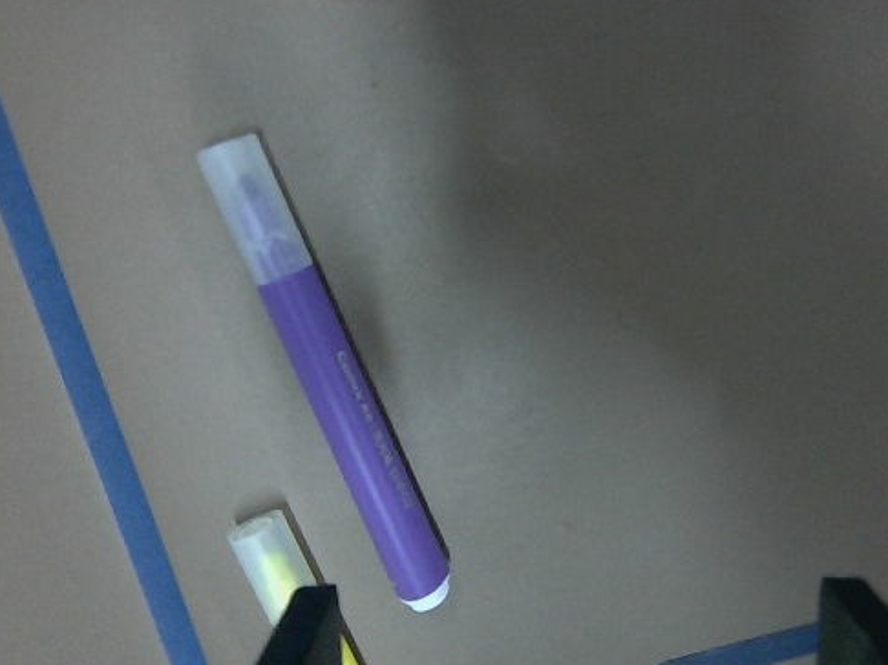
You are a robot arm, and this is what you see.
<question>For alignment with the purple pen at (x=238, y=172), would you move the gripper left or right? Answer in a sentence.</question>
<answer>The purple pen at (x=238, y=172) lies to the gripper's left.</answer>
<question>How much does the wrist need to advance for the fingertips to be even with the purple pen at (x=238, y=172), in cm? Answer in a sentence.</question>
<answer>The fingertips would draw even with the purple pen at (x=238, y=172) after a forward move of 5.1 centimeters.</answer>
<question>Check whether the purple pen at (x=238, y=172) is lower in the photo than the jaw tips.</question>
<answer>No.</answer>
